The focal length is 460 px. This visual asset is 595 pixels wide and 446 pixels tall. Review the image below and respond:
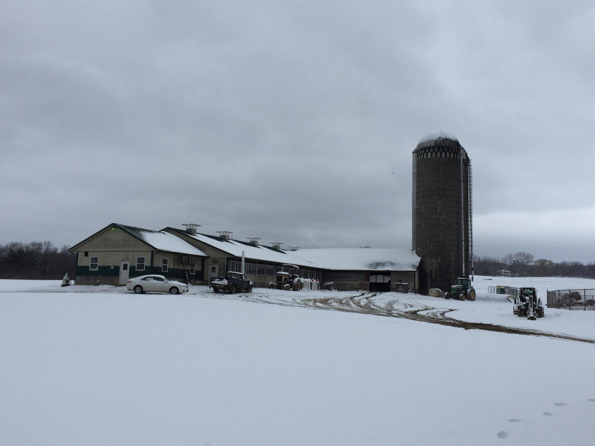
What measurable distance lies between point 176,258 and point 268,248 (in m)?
24.5

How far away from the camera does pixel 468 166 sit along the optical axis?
65812 mm

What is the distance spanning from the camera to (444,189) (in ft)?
201

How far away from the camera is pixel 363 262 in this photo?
65625 mm

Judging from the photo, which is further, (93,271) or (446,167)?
(446,167)

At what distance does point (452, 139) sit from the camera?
206 ft

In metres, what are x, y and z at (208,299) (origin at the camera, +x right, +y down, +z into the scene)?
(-4.94, 4.23, 25.73)

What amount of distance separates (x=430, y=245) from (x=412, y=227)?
7808mm

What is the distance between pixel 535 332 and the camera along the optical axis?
18.9 m

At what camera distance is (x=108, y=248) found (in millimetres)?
40438

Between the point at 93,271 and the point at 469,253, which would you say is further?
the point at 469,253

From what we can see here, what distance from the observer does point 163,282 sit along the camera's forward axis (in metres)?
32.4

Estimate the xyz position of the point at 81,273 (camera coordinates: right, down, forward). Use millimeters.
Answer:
(-19121, 4462, 41094)

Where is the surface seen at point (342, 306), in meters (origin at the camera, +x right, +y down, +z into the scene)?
(2.93, 5.40, 30.14)

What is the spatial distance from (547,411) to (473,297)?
162 feet

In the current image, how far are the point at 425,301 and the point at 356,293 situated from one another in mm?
10439

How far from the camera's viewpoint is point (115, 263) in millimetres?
40062

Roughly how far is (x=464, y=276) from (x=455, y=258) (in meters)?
2.56

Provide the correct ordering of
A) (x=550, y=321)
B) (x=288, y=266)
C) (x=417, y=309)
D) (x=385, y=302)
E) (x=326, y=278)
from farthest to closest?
(x=326, y=278), (x=288, y=266), (x=385, y=302), (x=417, y=309), (x=550, y=321)

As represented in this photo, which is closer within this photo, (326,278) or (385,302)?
(385,302)

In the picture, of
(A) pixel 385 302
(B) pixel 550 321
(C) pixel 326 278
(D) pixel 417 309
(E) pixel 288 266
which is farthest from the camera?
(C) pixel 326 278

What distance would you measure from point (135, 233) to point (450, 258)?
3996 centimetres

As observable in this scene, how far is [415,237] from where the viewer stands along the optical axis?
6681 centimetres
